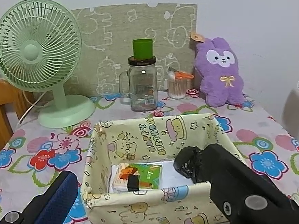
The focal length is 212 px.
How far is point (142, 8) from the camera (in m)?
0.573
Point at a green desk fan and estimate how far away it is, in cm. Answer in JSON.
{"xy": [41, 58], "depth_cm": 37.2}
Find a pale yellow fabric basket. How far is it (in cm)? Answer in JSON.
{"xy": [157, 213], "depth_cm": 22.3}
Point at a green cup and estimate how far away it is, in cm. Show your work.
Location: (143, 49)
Edges: (142, 38), (142, 60)
Apparent size = 60 - 38 = 22 px
Real size: about 5.3 cm
Distance = focal length * real size / apparent size = 212 * 5.3 / 22 = 51.1 cm
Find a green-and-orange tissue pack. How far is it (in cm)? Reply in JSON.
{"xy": [142, 176], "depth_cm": 31.1}
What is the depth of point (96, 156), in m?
0.278
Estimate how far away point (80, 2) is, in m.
0.527
